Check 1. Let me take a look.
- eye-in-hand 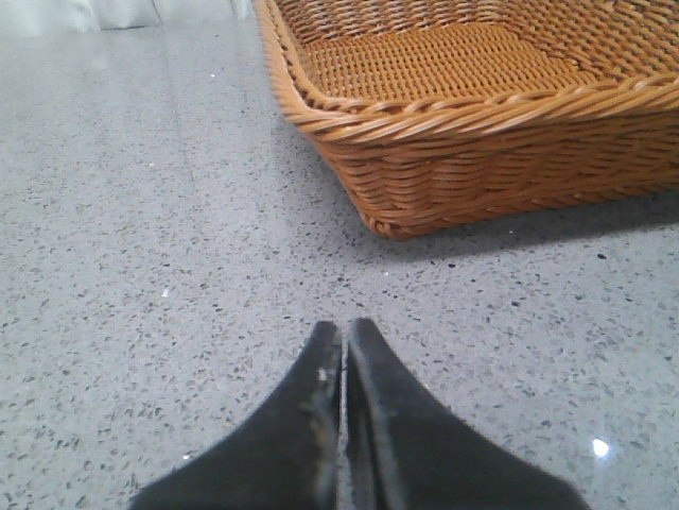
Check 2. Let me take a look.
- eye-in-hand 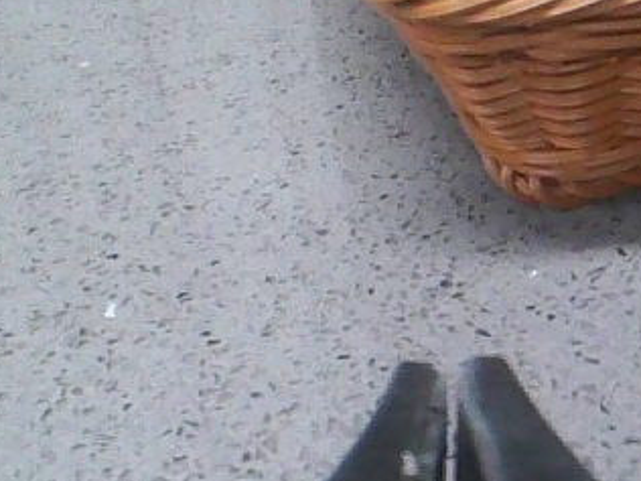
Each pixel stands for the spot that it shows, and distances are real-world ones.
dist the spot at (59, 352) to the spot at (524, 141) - 10.2 cm
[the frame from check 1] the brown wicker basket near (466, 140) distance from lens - 17.2 cm
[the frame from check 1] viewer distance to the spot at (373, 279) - 20.5 cm
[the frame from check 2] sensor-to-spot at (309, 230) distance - 22.7 cm
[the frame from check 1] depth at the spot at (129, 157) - 31.1 cm
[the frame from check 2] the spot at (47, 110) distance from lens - 28.8 cm
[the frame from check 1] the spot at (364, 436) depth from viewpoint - 7.0 cm
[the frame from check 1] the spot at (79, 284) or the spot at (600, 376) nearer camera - the spot at (600, 376)
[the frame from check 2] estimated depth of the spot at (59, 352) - 20.6 cm
